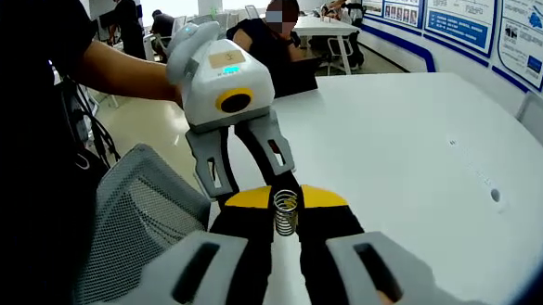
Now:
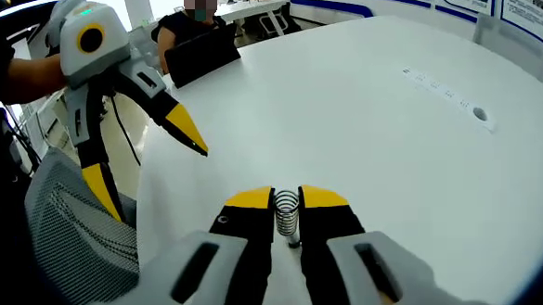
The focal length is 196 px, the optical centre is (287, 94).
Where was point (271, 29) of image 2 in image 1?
[336, 52]
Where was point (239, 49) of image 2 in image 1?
[317, 80]
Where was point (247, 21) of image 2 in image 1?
[315, 39]
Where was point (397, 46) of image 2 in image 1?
[451, 114]
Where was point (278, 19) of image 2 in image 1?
[345, 45]
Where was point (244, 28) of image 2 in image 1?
[310, 43]
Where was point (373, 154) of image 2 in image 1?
[411, 208]
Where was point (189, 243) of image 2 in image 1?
on the gripper
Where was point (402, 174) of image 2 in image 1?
[424, 228]
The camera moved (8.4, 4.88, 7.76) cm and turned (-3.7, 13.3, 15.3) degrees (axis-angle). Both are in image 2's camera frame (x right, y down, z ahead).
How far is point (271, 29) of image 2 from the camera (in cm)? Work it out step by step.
In image 1: (336, 52)
Lens distortion: small
With the camera's turn undone = (336, 52) rotated by (3.7, -13.3, -15.3) degrees = (276, 34)
Parallax in x = 276 - 271 = 5 px, too small to triangulate
Depth ≈ 234.6 cm
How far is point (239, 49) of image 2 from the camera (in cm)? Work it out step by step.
In image 1: (317, 80)
Lens distortion: small
With the camera's turn undone = (317, 80) rotated by (3.7, -13.3, -15.3) degrees = (265, 66)
Parallax in x = 265 - 239 = 26 px
Pixels from centre = 265 - 287 = -22 px
Depth = (focal length * move right - pixels from centre * move ahead) / parallax = (196 * 8.4 - (-22) * 7.76) / 26 = (1646.4 - (-170.72)) / 26 = 1817.12 / 26 = 69.9 cm
